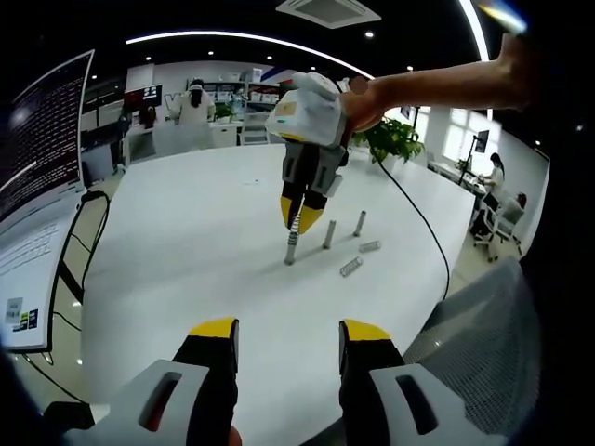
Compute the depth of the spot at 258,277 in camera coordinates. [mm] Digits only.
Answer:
293
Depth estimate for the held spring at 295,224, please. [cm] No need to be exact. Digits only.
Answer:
29
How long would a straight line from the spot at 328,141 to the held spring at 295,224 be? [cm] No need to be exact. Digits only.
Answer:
14
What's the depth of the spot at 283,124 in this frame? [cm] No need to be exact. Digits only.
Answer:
17
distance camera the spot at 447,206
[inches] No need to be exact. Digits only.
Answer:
28
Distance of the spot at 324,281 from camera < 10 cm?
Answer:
no
